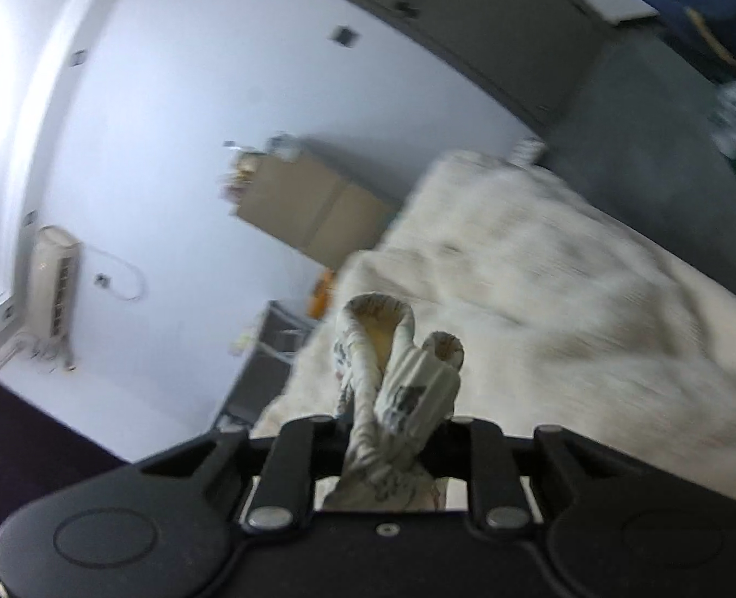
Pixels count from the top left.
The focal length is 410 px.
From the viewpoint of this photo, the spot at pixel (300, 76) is 1.7 m away.
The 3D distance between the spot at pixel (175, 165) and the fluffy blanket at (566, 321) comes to 2.1 m.
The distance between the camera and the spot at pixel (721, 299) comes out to 0.3 m.
